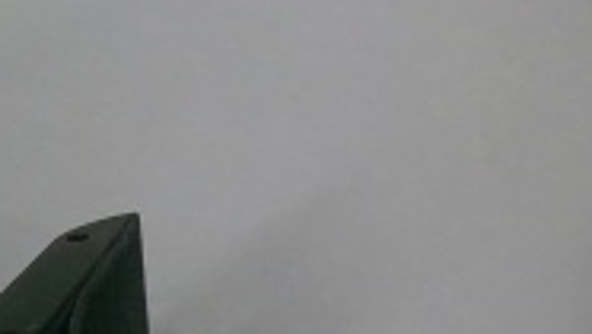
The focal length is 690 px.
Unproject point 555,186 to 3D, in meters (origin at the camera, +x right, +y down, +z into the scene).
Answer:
(0.076, 0.006, 0.201)

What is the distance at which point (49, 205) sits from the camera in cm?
15.6

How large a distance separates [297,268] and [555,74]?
0.116 meters

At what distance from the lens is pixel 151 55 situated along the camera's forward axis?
186 mm

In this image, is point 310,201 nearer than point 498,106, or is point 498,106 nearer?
point 310,201

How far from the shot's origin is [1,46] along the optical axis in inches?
6.88

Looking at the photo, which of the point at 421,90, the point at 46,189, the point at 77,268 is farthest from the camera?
the point at 421,90

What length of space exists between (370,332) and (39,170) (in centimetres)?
8.6

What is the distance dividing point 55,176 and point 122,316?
0.081 metres

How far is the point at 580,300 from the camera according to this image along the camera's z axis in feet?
0.600

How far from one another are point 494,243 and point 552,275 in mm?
18

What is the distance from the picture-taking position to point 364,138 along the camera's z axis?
191 mm

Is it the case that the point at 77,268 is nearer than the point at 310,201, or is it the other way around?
the point at 77,268

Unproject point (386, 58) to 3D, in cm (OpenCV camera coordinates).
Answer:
(2.7, -3.1, 20.9)

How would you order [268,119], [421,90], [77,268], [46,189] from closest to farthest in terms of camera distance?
[77,268]
[46,189]
[268,119]
[421,90]

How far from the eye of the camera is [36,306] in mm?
72

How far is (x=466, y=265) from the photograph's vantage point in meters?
0.179

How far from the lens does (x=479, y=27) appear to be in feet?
0.746

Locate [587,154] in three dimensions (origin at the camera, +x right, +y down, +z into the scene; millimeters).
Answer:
(89, -4, 212)

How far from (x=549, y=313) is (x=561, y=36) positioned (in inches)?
4.05

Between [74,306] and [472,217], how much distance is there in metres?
0.135

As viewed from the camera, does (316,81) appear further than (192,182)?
Yes

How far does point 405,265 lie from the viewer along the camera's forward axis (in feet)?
0.569
